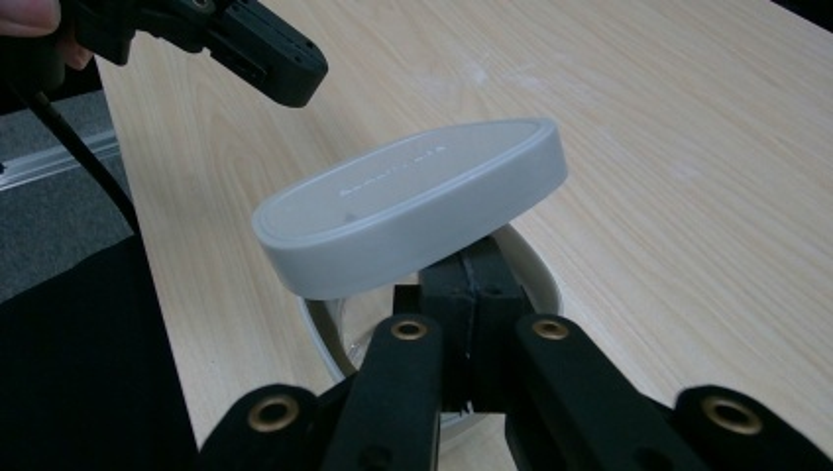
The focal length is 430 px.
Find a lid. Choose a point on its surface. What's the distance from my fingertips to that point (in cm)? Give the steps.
Where the fingertips would meet: at (449, 260), depth ~ 11.2 cm
Lid: at (386, 212), depth ~ 8.8 cm
Ahead = object depth - fingertip depth = 8.8 - 11.2 = -2.4 cm
Right of the fingertips ~ -1.5 cm
Down from the fingertips ~ -1.1 cm
Distance = sqrt(ahead**2 + right**2 + down**2) = sqrt((-2.4)**2 + (-1.5)**2 + (-1.1)**2) = 3.0 cm
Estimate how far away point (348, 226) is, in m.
0.087
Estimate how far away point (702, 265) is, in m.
0.256
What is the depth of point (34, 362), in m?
0.305
